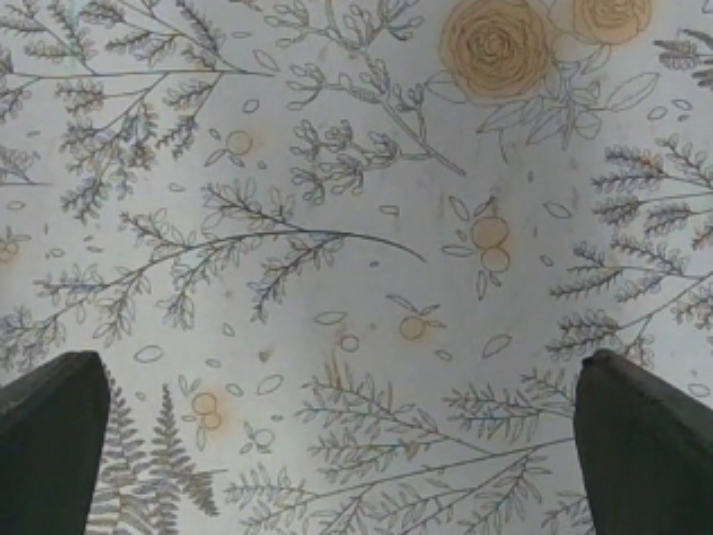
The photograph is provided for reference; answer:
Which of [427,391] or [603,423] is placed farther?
[427,391]

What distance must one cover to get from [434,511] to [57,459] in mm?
231

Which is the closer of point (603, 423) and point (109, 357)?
point (603, 423)

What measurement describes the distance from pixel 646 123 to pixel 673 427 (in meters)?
0.246

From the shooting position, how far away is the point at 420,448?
0.341 m

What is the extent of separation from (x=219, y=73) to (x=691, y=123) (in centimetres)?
16.6

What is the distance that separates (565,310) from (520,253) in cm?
2.5

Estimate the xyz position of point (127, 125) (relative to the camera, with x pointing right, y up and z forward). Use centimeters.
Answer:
(-8.4, 5.2, 35.5)

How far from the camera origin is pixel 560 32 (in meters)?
0.339

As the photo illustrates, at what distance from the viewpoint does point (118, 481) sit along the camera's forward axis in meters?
0.352

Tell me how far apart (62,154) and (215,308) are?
0.081 meters

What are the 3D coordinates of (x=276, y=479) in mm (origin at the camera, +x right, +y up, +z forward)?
(-29, -75, 346)

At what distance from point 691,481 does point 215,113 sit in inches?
10.87

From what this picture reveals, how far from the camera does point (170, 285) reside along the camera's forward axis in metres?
0.352

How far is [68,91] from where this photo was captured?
0.357 meters

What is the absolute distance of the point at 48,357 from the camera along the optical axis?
356 mm

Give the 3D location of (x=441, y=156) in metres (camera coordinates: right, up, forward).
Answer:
(0.029, 0.039, 0.343)

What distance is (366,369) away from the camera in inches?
13.53

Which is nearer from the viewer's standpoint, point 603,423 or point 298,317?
point 603,423

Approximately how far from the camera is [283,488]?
0.346 metres

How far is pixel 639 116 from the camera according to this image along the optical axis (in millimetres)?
336
